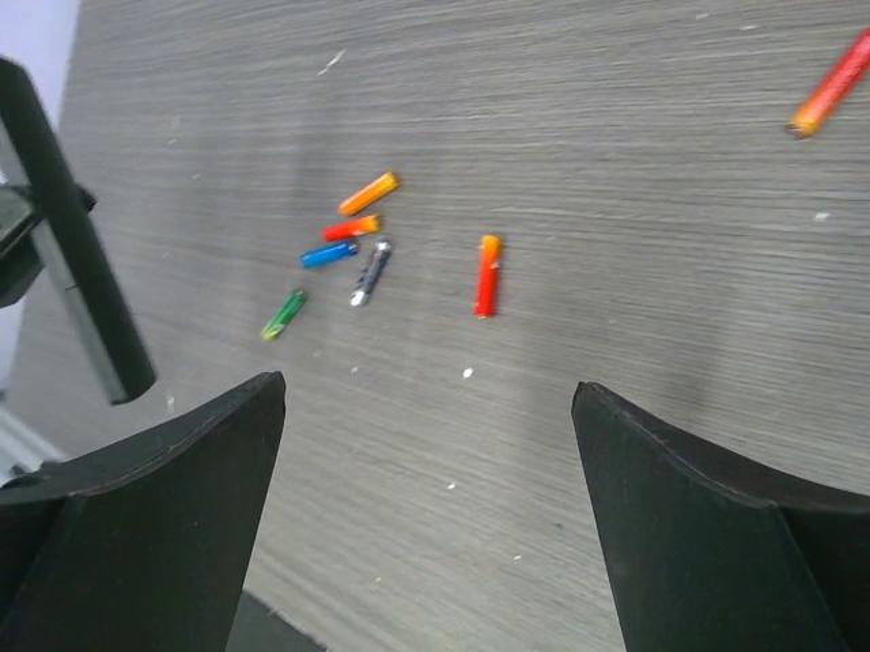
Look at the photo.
Q1. In 3D, how far are the fingertips from the red-orange battery near x=491, y=243? A rough figure will do.
A1. ~15 cm

